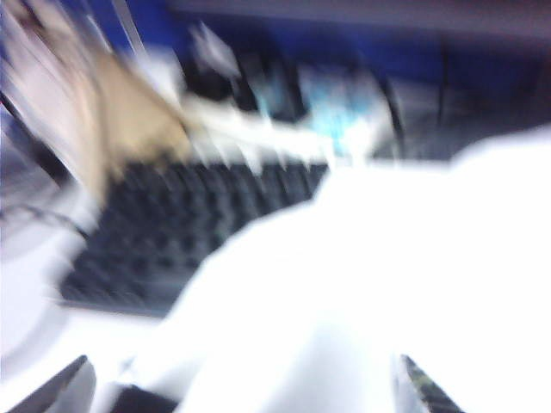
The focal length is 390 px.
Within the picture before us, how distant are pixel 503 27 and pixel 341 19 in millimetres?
95

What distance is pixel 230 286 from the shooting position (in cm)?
19.0

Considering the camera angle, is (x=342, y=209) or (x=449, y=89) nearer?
(x=342, y=209)

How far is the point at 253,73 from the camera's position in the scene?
0.361 meters

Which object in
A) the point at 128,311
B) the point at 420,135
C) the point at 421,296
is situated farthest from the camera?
the point at 420,135

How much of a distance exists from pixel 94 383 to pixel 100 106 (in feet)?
0.899

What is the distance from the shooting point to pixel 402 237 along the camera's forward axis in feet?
0.610

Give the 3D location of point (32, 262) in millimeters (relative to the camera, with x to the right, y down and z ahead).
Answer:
(-199, 46, 316)

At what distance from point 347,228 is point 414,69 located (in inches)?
9.27

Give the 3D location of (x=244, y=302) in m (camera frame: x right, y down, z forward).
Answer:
(-0.017, 0.045, 0.182)

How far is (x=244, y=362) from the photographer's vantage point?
0.162m

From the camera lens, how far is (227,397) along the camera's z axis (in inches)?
6.08

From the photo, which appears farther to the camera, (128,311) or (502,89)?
(502,89)

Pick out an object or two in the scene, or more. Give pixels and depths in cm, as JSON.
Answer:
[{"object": "pale bag fabric", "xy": [413, 285], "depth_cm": 16.7}]

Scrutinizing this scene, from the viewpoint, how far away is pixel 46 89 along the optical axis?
1.080 ft

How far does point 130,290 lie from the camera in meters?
0.223

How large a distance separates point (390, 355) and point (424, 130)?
219 mm

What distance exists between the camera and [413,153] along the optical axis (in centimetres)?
29.4
